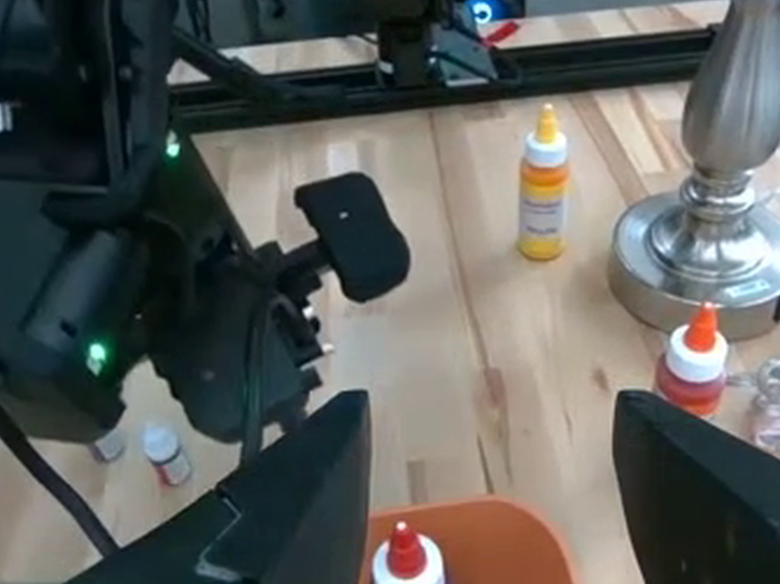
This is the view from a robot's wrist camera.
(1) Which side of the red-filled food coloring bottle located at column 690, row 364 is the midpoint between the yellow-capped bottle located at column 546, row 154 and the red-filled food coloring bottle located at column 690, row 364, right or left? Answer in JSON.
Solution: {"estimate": "left"}
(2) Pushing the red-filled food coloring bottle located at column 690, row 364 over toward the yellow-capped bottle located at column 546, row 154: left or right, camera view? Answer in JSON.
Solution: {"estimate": "left"}
